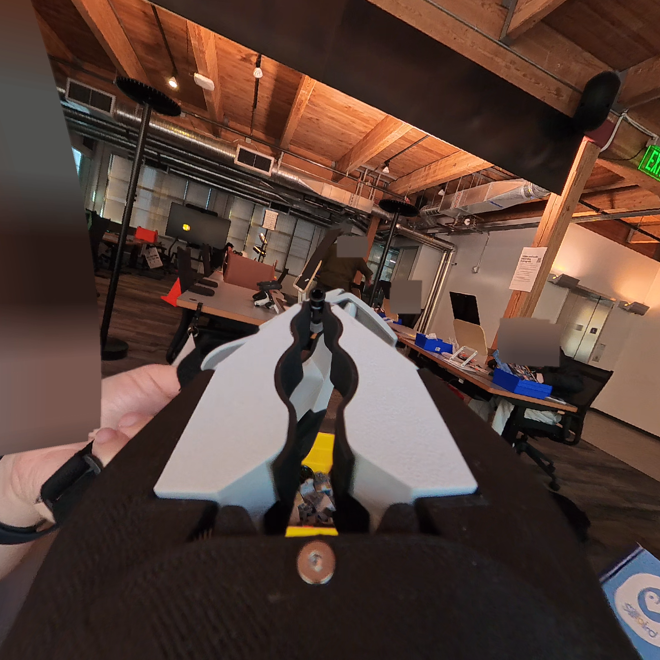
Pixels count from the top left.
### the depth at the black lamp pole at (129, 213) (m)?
The black lamp pole at (129, 213) sits about 2.36 m away.

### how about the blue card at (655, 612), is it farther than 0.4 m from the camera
no

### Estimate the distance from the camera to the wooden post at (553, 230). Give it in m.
Estimated at 3.17 m.

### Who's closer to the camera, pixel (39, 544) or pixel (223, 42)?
Pixel (39, 544) is closest.

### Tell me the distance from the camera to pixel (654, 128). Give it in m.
Depth: 3.16 m.

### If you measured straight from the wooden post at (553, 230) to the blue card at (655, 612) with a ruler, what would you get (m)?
It comes to 3.65 m.

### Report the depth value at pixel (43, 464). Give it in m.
0.15 m or so.

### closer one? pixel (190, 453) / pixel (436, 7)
Pixel (190, 453), by the look of it.

